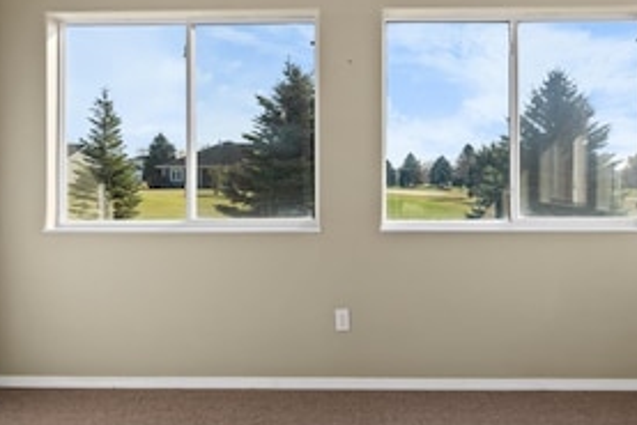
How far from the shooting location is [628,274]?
143 inches

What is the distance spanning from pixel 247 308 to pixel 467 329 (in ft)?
4.07

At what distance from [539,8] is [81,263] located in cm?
296

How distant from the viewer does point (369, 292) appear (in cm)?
372

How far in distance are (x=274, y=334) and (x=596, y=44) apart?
2.48 m

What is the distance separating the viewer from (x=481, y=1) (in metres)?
3.60

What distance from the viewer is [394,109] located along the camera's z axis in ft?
12.4

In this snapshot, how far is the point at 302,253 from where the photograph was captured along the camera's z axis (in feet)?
12.3

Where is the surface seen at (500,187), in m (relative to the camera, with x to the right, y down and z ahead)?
(1.05, -0.15, 3.78)

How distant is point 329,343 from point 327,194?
840mm

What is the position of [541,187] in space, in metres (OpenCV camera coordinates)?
(1.29, -0.15, 3.78)

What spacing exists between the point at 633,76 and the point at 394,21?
1.41m

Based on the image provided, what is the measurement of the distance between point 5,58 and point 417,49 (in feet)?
7.75

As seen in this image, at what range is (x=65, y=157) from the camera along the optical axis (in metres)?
3.93

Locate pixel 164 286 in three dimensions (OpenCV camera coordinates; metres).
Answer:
(-0.87, 0.41, 3.78)

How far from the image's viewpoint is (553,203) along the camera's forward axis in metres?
3.78

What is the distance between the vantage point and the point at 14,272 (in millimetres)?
3838

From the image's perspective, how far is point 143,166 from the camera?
3.91 metres
